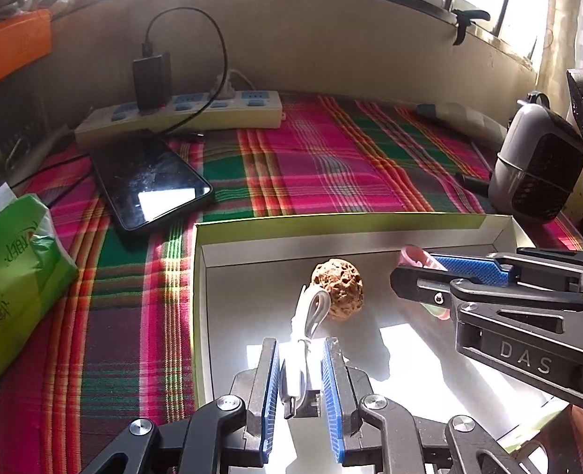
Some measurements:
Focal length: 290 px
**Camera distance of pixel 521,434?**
Approx. 9.6 centimeters.

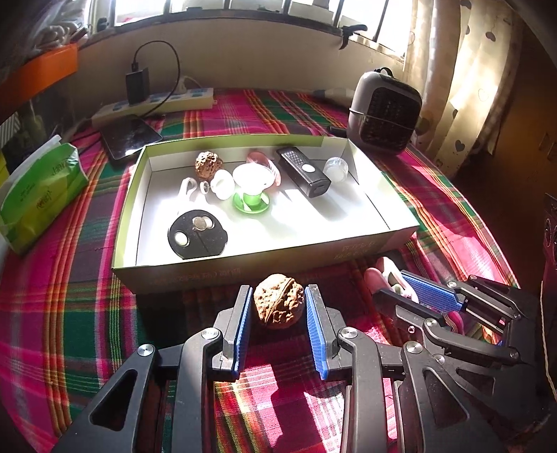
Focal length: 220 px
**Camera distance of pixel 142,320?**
Approx. 11.7 centimeters.

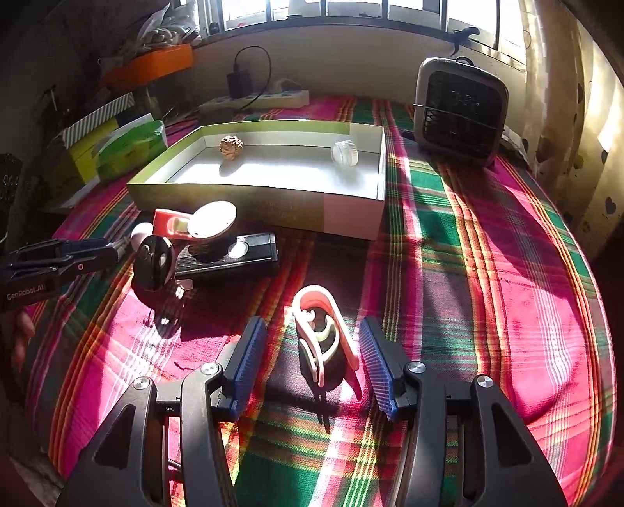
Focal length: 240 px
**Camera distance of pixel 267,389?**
Approx. 10.7 centimeters.

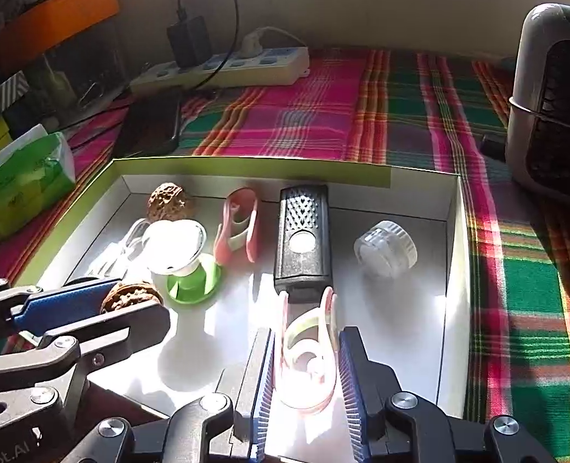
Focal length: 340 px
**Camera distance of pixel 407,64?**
Approx. 37.1 centimeters.

